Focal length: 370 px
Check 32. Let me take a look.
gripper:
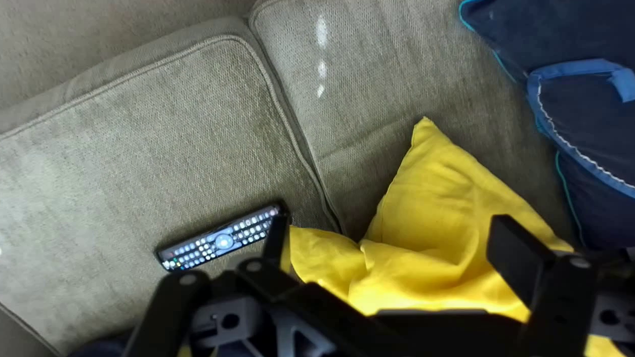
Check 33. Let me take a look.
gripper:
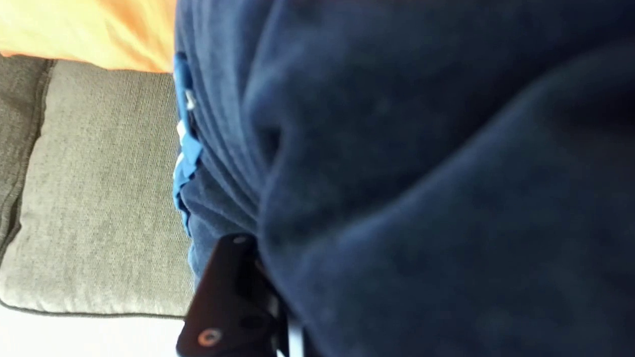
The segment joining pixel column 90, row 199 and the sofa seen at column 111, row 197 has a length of 29 millimeters.
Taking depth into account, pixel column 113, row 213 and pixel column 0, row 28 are 247 millimeters apart.
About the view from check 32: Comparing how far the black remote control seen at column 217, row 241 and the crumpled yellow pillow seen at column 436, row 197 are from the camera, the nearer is the crumpled yellow pillow.
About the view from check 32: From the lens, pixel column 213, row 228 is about 563 millimeters away.
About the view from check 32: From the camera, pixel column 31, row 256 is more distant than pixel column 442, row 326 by 492 millimeters.
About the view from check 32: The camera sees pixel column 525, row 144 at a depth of 530 millimeters.
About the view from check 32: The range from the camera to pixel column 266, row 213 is 552 millimeters.
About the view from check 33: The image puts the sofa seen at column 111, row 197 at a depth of 523 millimeters.
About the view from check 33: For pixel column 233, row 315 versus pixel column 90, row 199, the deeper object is pixel column 90, row 199.
